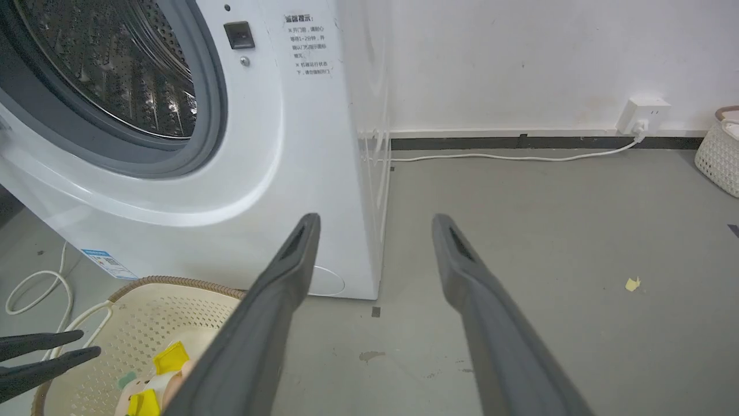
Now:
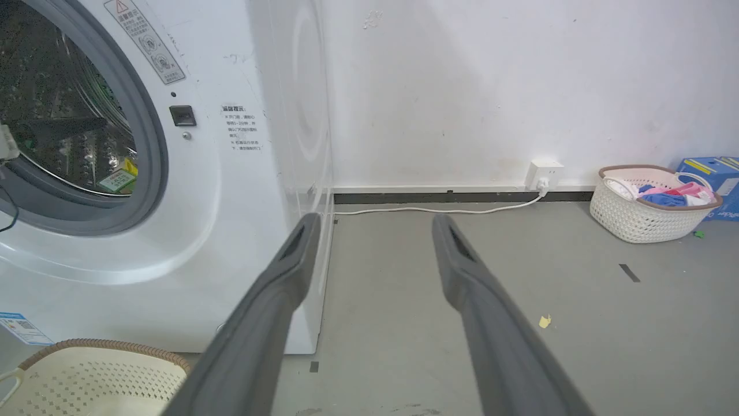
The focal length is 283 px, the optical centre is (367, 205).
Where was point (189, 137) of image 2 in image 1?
[247, 63]
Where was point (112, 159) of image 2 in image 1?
[171, 104]
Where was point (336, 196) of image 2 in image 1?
[393, 142]
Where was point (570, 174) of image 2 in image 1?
[676, 115]
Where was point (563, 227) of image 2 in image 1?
[661, 179]
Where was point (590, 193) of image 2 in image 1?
[698, 139]
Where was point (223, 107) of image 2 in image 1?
[286, 18]
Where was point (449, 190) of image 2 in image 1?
[523, 134]
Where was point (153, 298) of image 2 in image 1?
[222, 240]
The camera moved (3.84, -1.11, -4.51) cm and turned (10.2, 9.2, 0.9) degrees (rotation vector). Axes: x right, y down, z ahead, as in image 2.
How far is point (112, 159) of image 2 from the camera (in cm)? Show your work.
Match in image 1: (171, 104)
Lens distortion: too large to triangulate
Depth by eye ≈ 53.8 cm
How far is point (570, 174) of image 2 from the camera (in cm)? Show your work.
Match in image 1: (676, 115)
Lens distortion: too large to triangulate
Depth by eye ≈ 94.8 cm
